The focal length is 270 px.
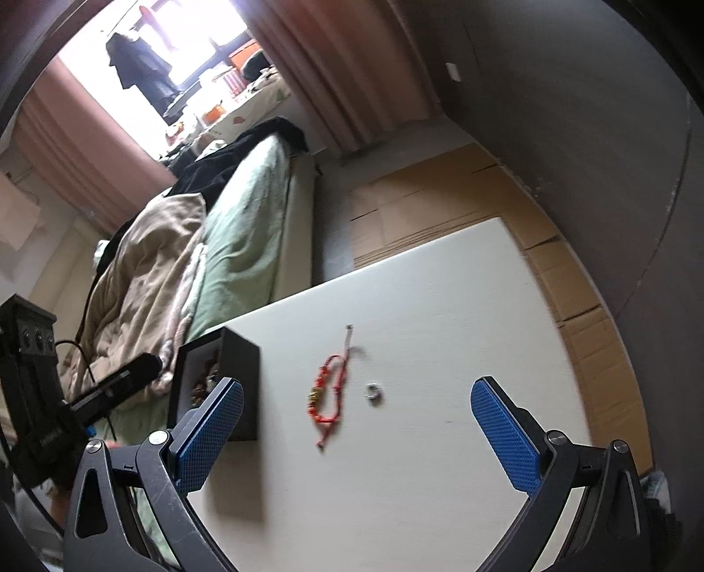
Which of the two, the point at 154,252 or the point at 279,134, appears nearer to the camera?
the point at 154,252

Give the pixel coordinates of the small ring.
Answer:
[374,392]

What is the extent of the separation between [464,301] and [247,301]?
1.506 ft

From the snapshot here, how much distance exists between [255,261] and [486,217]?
2.360ft

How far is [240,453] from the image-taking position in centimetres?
24.5

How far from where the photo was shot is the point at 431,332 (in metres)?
0.22

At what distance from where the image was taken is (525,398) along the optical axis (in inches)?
6.16

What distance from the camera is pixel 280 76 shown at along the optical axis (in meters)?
0.94

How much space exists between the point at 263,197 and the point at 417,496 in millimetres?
807

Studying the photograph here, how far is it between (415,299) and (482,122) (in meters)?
1.05

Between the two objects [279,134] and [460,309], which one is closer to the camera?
[460,309]

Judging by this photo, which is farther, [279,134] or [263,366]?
[279,134]

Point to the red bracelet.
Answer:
(328, 390)

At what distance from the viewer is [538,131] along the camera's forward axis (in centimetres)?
49.5

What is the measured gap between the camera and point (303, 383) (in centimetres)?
25.8

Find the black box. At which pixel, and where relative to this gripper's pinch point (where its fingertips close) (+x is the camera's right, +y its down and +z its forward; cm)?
(242, 360), offset (-12.5, 2.7, 14.4)

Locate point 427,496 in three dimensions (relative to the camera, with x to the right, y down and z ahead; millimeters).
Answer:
(52, 140, 155)

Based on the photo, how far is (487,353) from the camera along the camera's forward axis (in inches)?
7.42

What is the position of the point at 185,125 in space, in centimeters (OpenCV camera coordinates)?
(-153.2, -160.5, 169.4)

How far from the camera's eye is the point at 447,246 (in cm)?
25.6

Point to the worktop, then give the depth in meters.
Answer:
(440, 484), 0.156 meters
